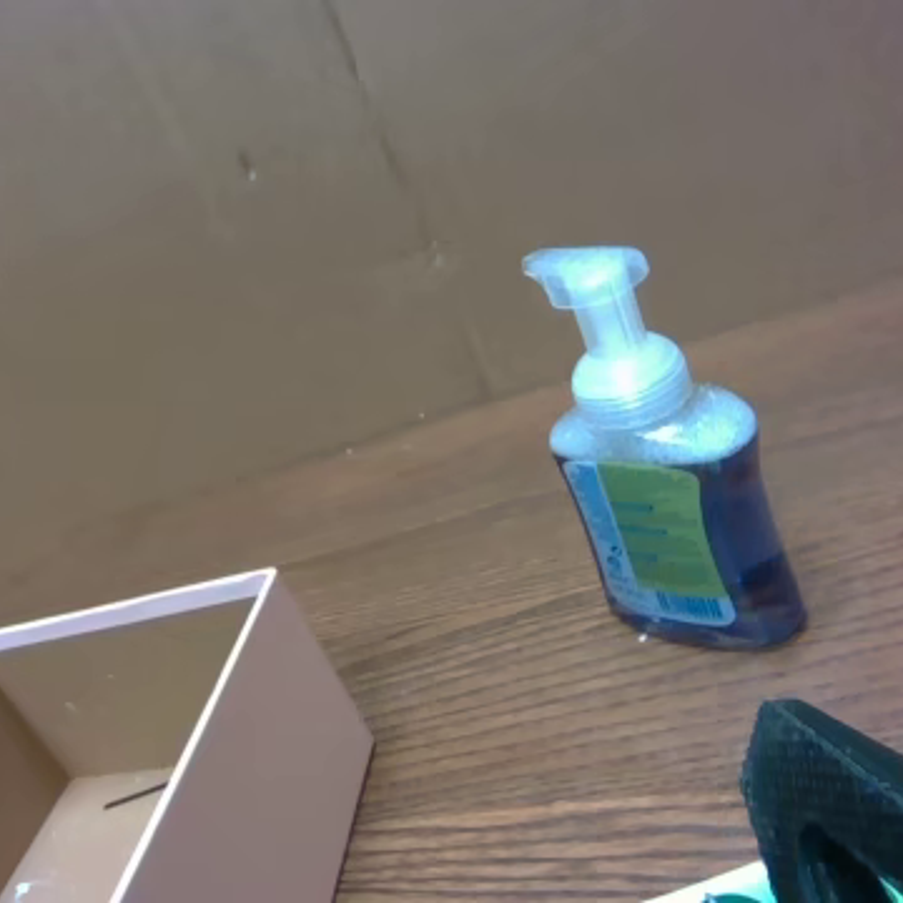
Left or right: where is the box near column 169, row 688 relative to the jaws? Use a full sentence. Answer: In the photo, the box near column 169, row 688 is found to the left of the gripper.
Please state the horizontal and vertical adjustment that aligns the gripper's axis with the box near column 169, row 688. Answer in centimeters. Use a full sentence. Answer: It's 8.5 centimeters left and 18.8 centimeters down in the gripper's frame.
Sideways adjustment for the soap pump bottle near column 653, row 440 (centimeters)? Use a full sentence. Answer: The lateral move that lines the hand up with the soap pump bottle near column 653, row 440 is 11.0 centimeters right.
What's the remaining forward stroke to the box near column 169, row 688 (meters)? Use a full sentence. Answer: Ignoring sideways offset, the box near column 169, row 688 is ahead of the fingertips along the gripper's pointing direction by 0.226 meters.
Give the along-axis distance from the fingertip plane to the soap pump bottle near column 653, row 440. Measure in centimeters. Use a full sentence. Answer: Measured along the approach axis, the fingertips are short of the soap pump bottle near column 653, row 440 by 20.2 centimeters.
